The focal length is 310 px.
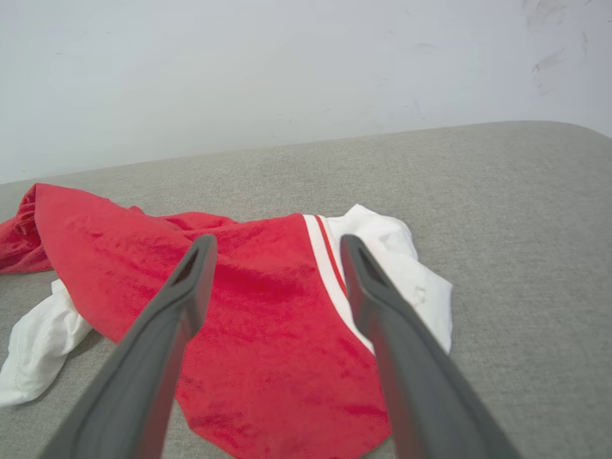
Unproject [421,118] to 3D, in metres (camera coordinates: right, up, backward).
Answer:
(0.213, 0.206, -0.596)

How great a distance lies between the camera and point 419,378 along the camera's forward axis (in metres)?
0.07

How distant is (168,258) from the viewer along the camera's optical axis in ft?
0.67

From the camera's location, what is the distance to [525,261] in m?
0.24

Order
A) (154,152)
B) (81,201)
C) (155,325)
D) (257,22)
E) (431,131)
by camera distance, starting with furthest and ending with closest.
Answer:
1. (154,152)
2. (257,22)
3. (431,131)
4. (81,201)
5. (155,325)

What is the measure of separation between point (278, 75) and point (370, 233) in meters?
0.43

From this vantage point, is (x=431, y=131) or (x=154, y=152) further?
(x=154, y=152)

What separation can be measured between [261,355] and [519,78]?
0.63 m

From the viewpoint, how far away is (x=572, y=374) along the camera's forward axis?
0.586 feet

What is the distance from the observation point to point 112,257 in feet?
0.68

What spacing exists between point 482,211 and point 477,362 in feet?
0.46

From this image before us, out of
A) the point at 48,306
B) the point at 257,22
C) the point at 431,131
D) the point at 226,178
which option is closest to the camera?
the point at 48,306

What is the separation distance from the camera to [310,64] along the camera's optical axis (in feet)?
1.76

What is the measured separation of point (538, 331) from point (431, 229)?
0.331 ft

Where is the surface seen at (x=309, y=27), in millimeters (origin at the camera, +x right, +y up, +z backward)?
(6, 331, -504)

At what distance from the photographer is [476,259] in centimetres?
24.1

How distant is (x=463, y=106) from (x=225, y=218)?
51.6 centimetres

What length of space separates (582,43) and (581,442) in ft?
2.05

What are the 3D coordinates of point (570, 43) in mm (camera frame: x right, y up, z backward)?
(427, 301, -515)

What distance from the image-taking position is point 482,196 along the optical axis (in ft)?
0.97

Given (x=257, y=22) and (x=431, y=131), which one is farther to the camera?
(x=257, y=22)

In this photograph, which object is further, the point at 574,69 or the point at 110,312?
the point at 574,69

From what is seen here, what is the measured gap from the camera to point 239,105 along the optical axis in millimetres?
583
